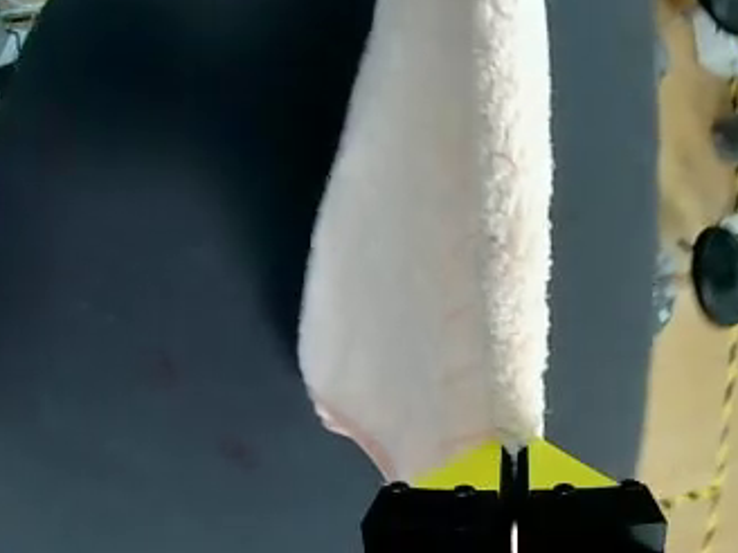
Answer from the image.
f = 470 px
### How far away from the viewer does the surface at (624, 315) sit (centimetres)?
The camera is 43.1 cm from the surface at (624, 315).

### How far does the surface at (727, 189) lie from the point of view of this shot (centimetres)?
About 146.6 cm.

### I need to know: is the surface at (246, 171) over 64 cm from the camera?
No

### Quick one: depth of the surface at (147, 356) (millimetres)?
I'd say 321 mm.

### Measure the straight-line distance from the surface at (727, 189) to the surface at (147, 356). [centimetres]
My estimate is 198.5 cm.

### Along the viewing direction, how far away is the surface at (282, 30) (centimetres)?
I'd estimate 36.5 cm.

